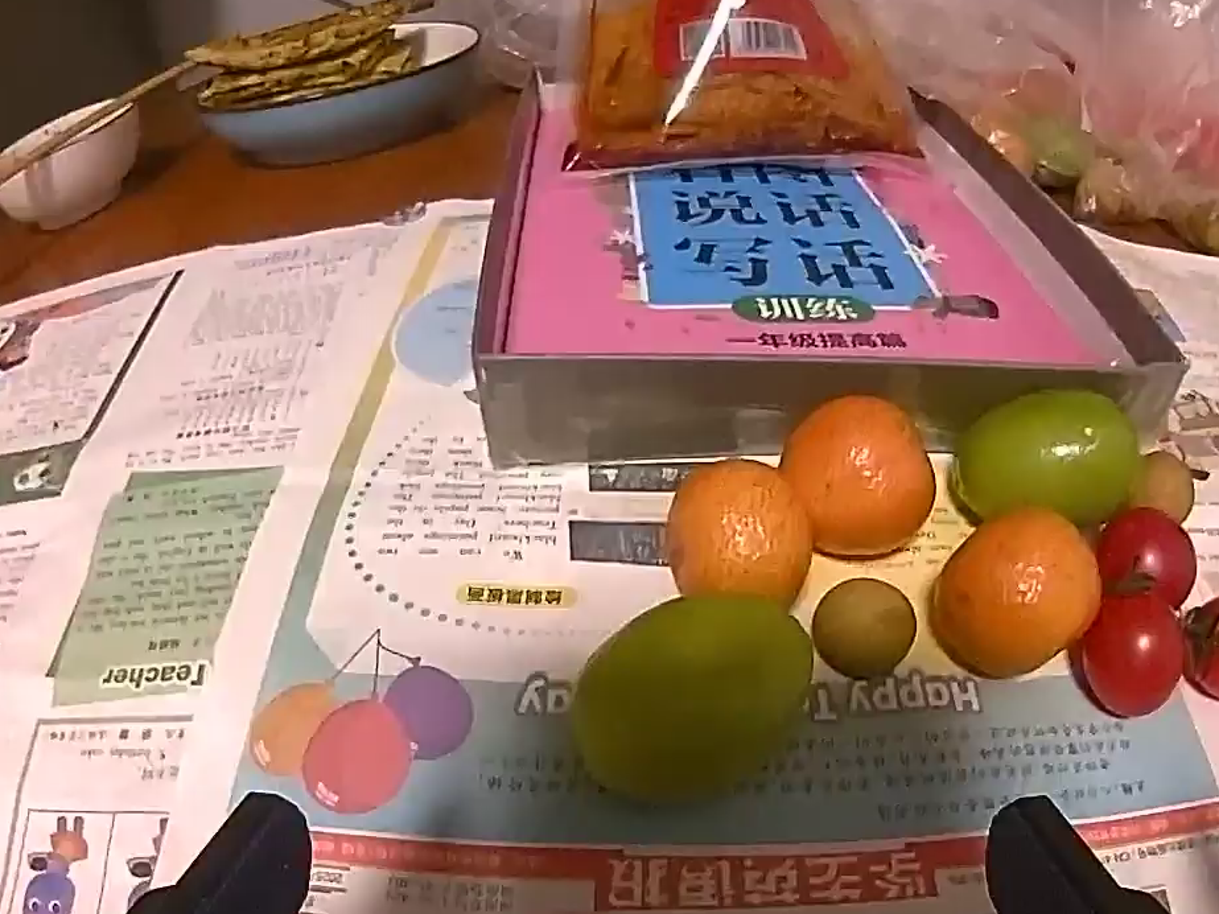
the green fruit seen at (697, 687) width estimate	4.6 centimeters
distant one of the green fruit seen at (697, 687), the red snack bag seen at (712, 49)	the red snack bag
